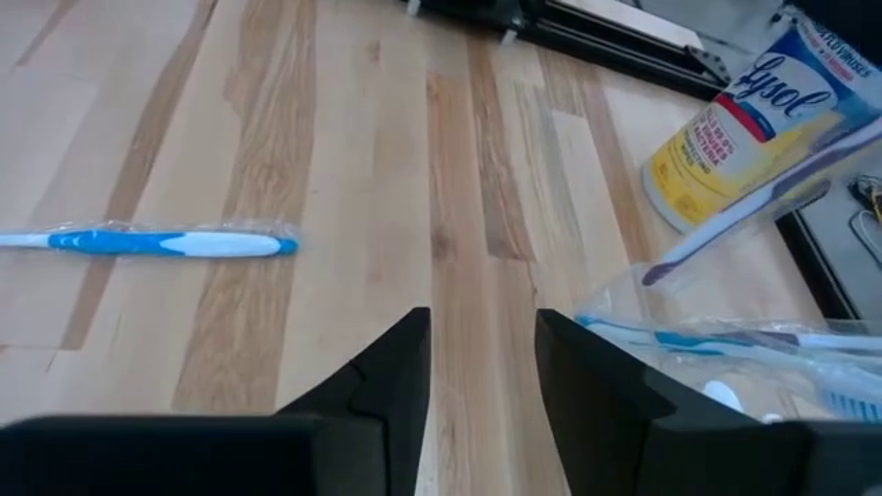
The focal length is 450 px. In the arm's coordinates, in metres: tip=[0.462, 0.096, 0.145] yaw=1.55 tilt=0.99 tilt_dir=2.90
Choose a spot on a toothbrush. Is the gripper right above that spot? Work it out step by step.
Toothbrush: at (93, 241)
Going straight down, the gripper lands at: (362, 444)
Gap right in the image ≈ -0.152 m
Gap up in the image ≈ 0.084 m
Image right, in the arm's axes = (cos(yaw), sin(yaw)) = (cos(1.55), sin(1.55)) = (0.021, 1.000)
Image up, in the arm's axes = (-sin(yaw), cos(yaw)) = (-1.000, 0.021)
Move = gap right × image right + gap up × image up = -0.152 × (0.021, 1.000) + 0.084 × (-1.000, 0.021) = (-0.087, -0.150) m
New position = tip + move = (0.462, 0.096) + (-0.087, -0.150) = (0.375, -0.054) m
Length of the move = √((-0.087)² + (-0.150)²) = 0.173 m
Lined up (within 0.02 m)? 0.173 ≥ 0.02, so no
